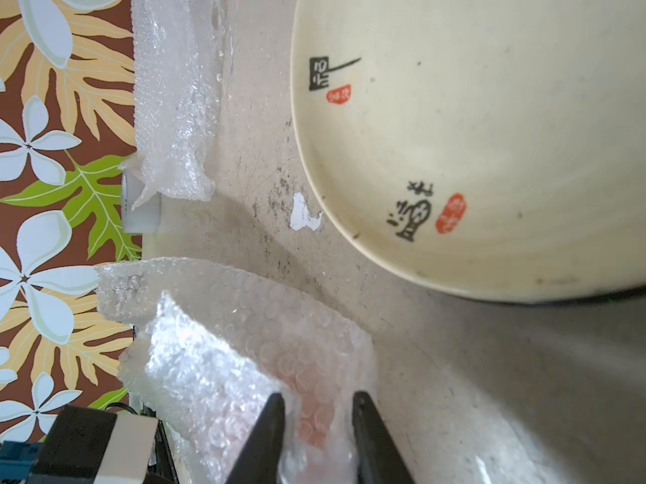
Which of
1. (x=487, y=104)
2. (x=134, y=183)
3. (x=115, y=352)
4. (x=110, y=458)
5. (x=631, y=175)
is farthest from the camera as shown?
(x=115, y=352)

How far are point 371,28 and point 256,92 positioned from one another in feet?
0.42

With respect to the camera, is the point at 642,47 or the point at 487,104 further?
the point at 487,104

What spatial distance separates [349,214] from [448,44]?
5.9cm

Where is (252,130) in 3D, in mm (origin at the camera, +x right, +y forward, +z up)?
(-53, 230, 78)

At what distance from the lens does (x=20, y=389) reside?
0.62 metres

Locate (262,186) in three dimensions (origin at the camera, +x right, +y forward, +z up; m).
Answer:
(-0.043, 0.218, 0.037)

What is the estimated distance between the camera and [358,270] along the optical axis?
0.476 ft

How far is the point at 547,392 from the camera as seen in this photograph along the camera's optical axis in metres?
0.09

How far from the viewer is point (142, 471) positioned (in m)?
0.15

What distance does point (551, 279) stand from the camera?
0.07m

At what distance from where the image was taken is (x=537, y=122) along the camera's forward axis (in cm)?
8.1

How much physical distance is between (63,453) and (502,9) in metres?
0.23

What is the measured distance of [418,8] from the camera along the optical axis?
105 mm

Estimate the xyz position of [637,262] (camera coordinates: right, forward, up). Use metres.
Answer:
(0.056, 0.058, -0.003)

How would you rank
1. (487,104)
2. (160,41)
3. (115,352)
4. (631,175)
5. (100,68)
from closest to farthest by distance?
1. (631,175)
2. (487,104)
3. (160,41)
4. (100,68)
5. (115,352)

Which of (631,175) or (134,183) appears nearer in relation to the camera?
(631,175)

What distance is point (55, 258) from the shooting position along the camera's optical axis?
60.5 cm

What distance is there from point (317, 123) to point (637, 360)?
119 mm

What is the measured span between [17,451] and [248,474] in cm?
15.9

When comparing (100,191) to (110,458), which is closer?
(110,458)

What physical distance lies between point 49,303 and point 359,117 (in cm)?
76.7

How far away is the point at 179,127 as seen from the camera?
297 mm
